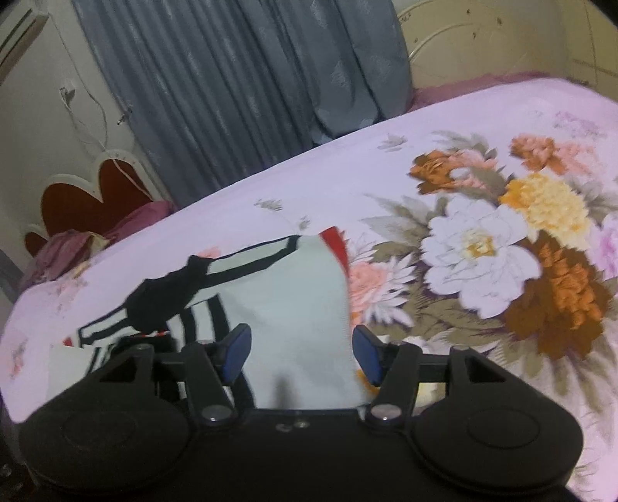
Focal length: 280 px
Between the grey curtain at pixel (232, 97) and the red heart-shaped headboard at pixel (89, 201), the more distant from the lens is the red heart-shaped headboard.
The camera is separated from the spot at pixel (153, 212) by 5.0ft.
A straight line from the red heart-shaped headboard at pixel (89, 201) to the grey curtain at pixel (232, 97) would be 3.8ft long.
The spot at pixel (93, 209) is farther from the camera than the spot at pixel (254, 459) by 4.9ft.
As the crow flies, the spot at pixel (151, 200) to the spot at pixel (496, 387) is 6.2ft.
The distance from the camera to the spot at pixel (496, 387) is 0.2ft.
